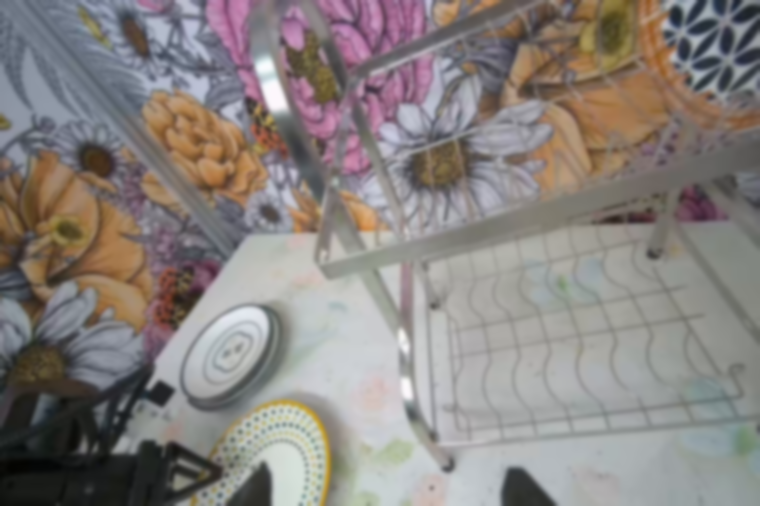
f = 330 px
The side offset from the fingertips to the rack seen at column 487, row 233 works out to 45 millimeters right.
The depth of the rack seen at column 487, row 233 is 144 millimeters.
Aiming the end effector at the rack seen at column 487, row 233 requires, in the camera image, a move up.
